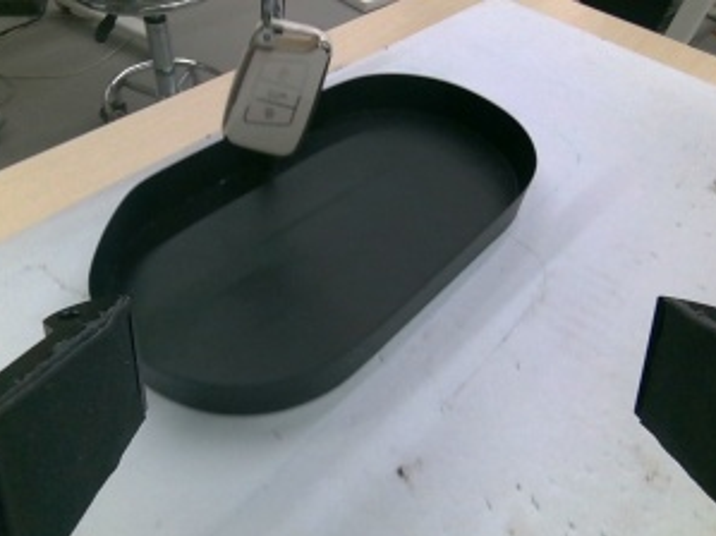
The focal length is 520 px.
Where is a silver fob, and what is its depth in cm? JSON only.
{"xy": [276, 94], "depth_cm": 24.7}
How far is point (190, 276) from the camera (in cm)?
28.3
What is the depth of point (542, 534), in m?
0.215
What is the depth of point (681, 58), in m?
0.541
